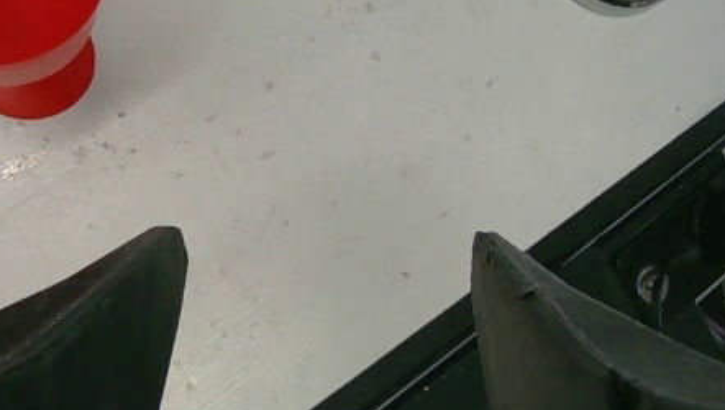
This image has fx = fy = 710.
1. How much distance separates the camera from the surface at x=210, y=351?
17.6 in
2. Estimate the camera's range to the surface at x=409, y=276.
19.4 in
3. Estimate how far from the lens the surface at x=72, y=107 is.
16.5 in
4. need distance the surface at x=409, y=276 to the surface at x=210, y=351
5.6 in
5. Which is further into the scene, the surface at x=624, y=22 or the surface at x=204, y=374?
the surface at x=624, y=22
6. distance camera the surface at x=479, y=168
20.1 in
